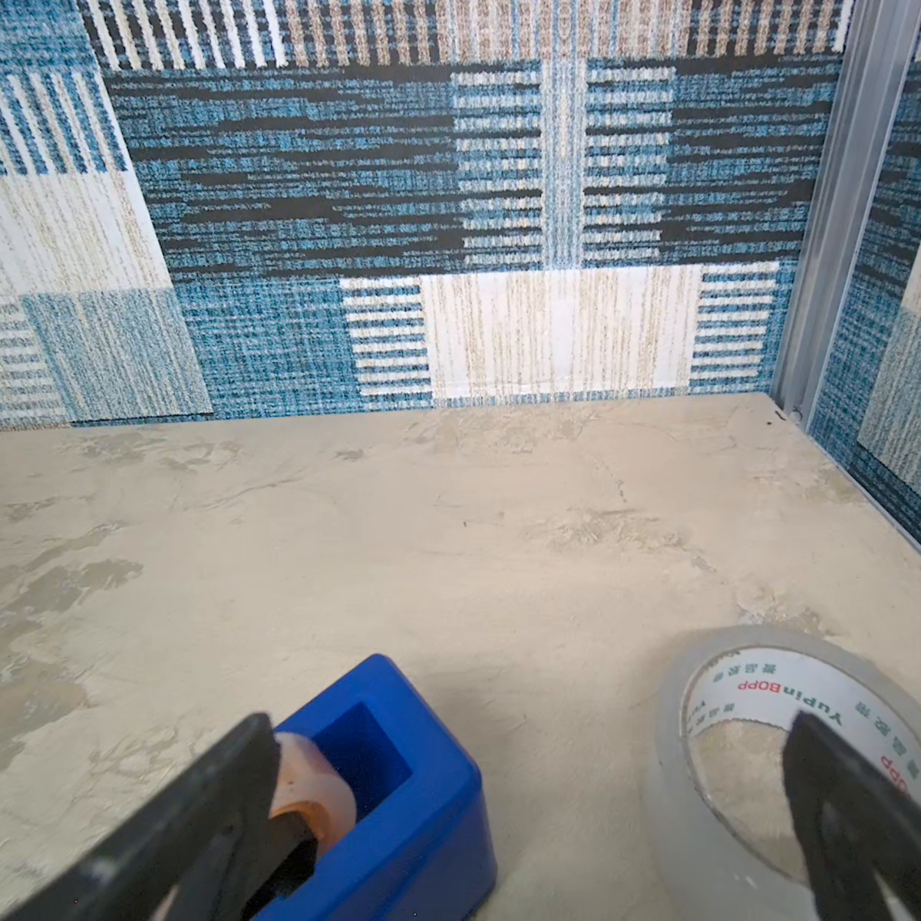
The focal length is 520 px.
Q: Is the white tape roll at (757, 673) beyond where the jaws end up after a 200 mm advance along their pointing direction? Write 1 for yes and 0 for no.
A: 0
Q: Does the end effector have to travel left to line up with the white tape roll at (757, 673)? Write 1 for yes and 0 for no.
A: 0
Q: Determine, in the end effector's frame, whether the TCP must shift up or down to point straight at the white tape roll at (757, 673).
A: down
